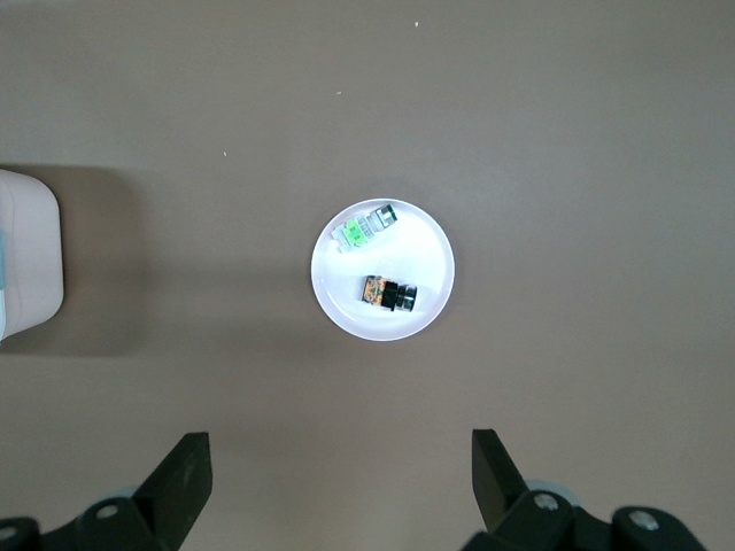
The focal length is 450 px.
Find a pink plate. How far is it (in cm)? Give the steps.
Position in the image: (343, 305)
Endpoints: (331, 219), (433, 320)
Span in pixels = √((433 - 331)² + (320 - 219)²) = 144 px
True span ≈ 18.4 cm
Distance from the camera = focal length × true span / span in pixels = 450 × 18.4 / 144 = 57.5 cm
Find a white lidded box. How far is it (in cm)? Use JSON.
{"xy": [26, 258], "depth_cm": 50.9}
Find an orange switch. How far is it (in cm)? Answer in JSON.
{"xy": [388, 294], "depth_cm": 55.9}
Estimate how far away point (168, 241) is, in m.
0.590
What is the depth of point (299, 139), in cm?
57.1
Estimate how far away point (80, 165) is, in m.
0.581
